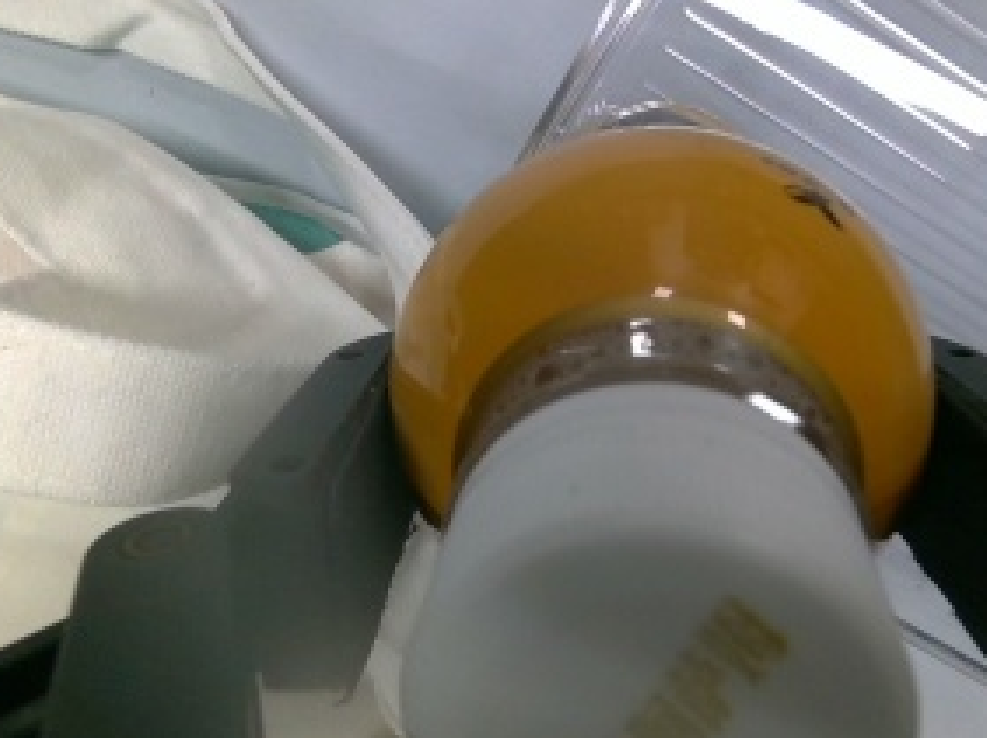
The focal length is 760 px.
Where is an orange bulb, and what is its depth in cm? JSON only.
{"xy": [663, 222], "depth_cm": 7.5}
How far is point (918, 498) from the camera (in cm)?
9.3
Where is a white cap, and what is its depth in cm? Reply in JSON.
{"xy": [656, 617], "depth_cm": 5.3}
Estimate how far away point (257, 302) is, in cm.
15.1
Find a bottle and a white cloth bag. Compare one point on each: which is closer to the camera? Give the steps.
Bottle: at (663, 365), depth ≈ 6.7 cm
White cloth bag: at (85, 323), depth ≈ 10.7 cm
Comparison: 6.7 < 10.7
Closer to the camera: bottle
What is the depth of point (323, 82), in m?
0.200
